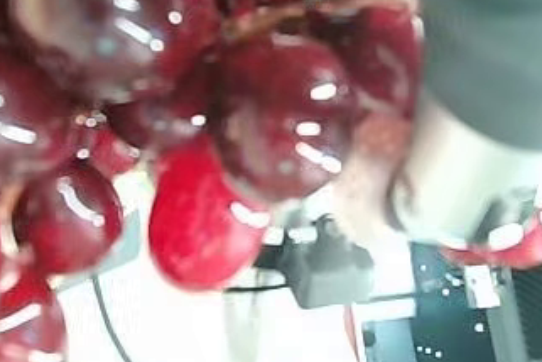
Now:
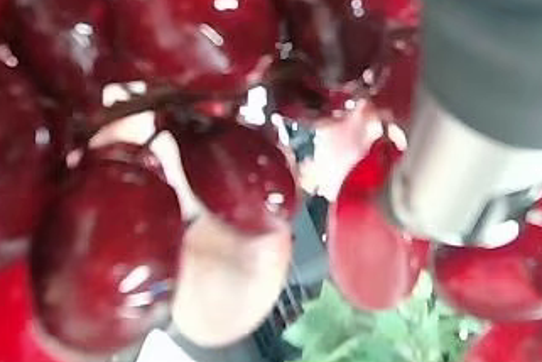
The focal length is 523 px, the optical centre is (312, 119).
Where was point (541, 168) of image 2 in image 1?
on the gripper
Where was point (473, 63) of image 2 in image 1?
on the gripper
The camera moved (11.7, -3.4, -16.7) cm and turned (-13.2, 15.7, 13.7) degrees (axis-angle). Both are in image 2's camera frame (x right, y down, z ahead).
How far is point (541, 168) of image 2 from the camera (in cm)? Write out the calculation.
In image 1: it moves with the camera, so can't triangulate
Depth by eye ≈ 7.3 cm
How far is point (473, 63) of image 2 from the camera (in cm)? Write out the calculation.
In image 1: it moves with the camera, so can't triangulate
Depth by eye ≈ 6.3 cm
